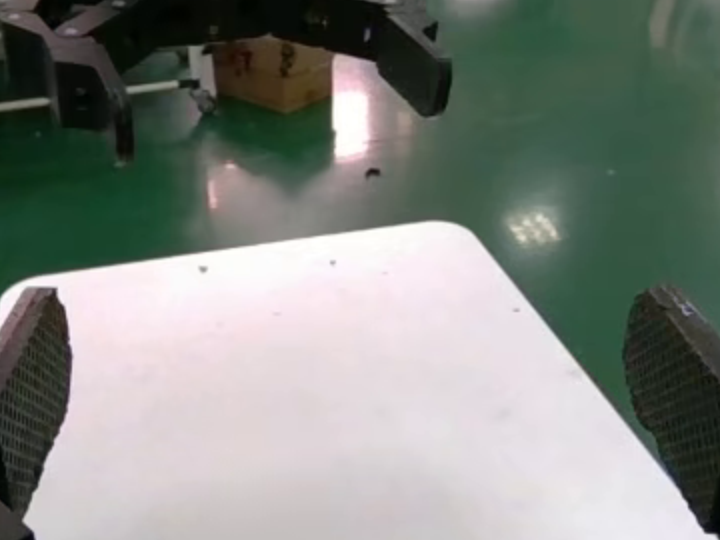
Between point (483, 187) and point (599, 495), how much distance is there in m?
1.95

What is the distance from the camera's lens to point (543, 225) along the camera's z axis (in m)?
2.45

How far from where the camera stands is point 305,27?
35.9cm

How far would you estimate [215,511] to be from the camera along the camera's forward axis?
0.72 m

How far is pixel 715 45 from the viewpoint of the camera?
3.62m

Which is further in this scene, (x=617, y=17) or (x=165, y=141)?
(x=617, y=17)

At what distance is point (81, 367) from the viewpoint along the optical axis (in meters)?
0.87

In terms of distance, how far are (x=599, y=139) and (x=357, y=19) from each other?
2687mm

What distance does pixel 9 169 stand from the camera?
2.78m

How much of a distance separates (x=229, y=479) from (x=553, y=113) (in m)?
2.55

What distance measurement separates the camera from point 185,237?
241.2cm

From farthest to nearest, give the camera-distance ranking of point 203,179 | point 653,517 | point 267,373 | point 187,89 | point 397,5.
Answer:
1. point 187,89
2. point 203,179
3. point 267,373
4. point 653,517
5. point 397,5

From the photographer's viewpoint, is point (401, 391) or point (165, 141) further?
point (165, 141)

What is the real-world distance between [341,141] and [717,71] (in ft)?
4.92

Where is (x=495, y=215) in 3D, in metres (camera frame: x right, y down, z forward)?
(0.373, -0.155, 2.494)

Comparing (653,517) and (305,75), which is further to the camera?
(305,75)

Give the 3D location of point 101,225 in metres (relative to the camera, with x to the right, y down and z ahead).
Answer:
(-0.752, -0.131, 2.474)

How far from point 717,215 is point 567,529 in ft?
6.51

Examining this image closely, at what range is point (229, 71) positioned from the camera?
3249mm

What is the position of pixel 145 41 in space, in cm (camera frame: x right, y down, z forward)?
(-8.4, -9.0, 33.5)

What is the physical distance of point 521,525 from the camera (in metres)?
0.71

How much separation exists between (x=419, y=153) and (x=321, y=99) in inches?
22.57

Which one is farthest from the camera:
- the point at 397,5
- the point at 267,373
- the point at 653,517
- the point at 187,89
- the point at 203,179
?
the point at 187,89
